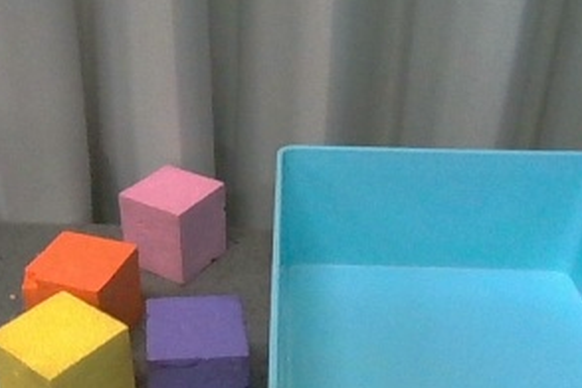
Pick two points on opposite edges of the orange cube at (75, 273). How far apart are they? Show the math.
Actual size ≈ 7.6 cm
Edge pixels: (28, 265), (139, 285)
Apparent size = √((139 − 28)² + (285 − 265)²) = 113 px
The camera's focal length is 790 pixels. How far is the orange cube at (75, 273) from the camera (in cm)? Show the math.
Distance from the camera = focal length × actual size ÷ apparent size = 790 × 7.6 ÷ 113 = 53.1 cm
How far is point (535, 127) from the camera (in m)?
0.691
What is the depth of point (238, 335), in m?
0.458
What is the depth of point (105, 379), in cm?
46.3
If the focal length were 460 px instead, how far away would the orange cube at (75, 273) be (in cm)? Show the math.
Distance from the camera = focal length × actual size ÷ apparent size = 460 × 7.6 ÷ 113 = 30.9 cm
